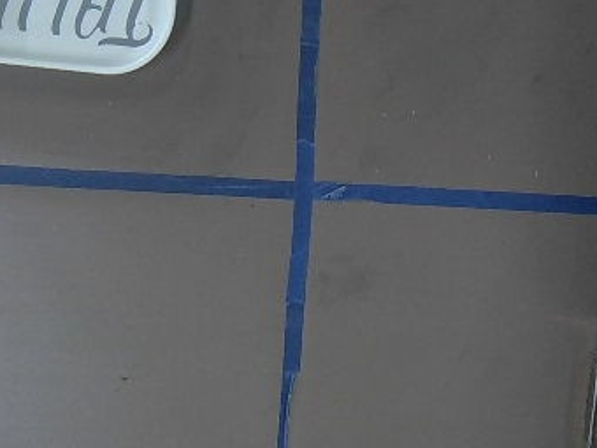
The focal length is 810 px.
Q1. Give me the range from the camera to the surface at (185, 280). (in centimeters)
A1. 44.6cm

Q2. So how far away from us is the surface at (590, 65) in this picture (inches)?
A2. 17.7in

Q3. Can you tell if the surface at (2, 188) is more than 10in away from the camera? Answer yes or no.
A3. yes

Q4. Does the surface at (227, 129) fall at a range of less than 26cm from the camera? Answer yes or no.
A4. no

